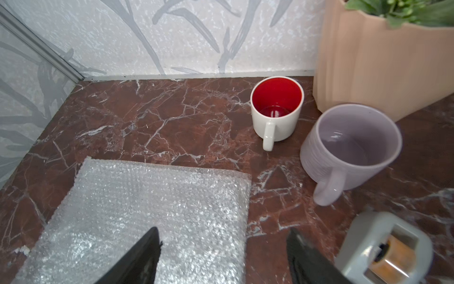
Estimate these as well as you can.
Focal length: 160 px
How far forward must the end effector still travel before its fingertips come level with the lilac mug at (351, 150)?
[a] 32 centimetres
[b] 6 centimetres
[c] 18 centimetres
[d] 11 centimetres
[c]
Measure the gap from the fingertips to the peach flowerpot at (368, 68).
[a] 39 centimetres
[b] 23 centimetres
[b]
how far till the fingertips are even with the white mug at (276, 110)
[a] 12 centimetres
[b] 9 centimetres
[c] 18 centimetres
[d] 26 centimetres
[d]
Exercise: find the lateral displacement from the fingertips to the lilac mug at (351, 150).
[a] left by 22 centimetres
[b] right by 22 centimetres
[b]
